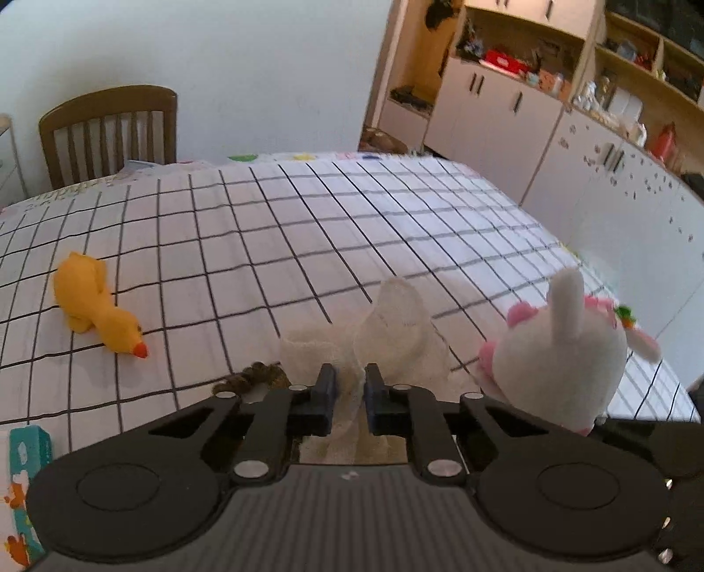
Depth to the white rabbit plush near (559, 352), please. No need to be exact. Approximately 16cm.
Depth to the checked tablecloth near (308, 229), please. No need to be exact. Approximately 31cm.
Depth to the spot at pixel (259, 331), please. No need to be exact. Approximately 22cm.
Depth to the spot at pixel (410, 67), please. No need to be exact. Approximately 251cm.
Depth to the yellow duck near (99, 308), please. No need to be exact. Approximately 17cm.
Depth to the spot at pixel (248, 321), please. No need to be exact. Approximately 22cm.
